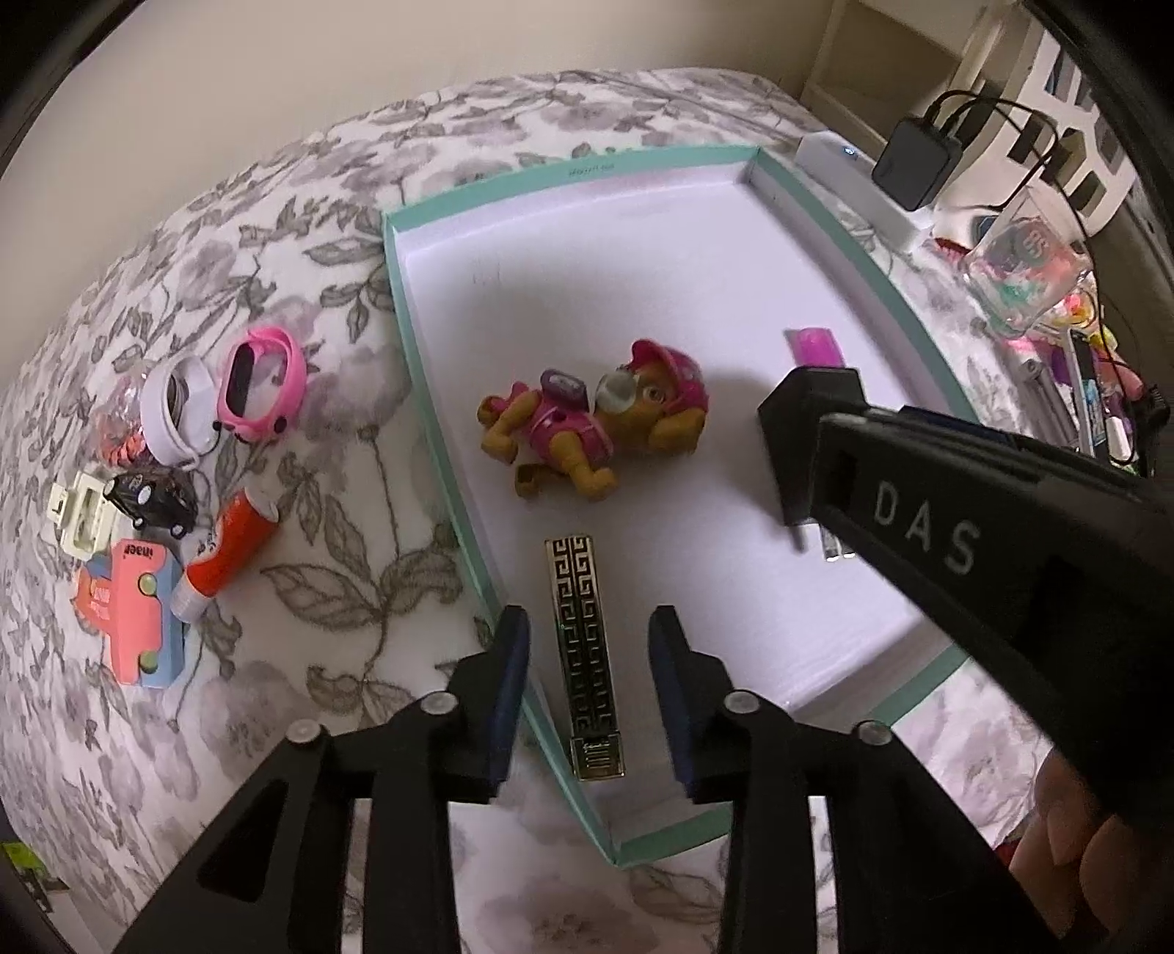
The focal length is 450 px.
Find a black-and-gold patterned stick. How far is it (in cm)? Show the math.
Location: (584, 646)
Edges: (560, 662), (607, 655)
Size in pixels = sqrt((607 - 560)^2 + (662 - 655)^2) = 48 px
Actual size: about 1.5 cm
Depth = focal length * actual size / size in pixels = 450 * 1.5 / 48 = 14.1 cm
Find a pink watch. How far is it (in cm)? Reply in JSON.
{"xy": [261, 382], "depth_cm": 18.4}
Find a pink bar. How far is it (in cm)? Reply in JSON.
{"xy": [815, 346], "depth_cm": 18.1}
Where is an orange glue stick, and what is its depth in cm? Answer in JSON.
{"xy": [228, 558], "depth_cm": 14.4}
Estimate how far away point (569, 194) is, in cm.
20.6
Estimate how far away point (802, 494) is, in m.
0.147
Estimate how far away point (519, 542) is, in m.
0.163
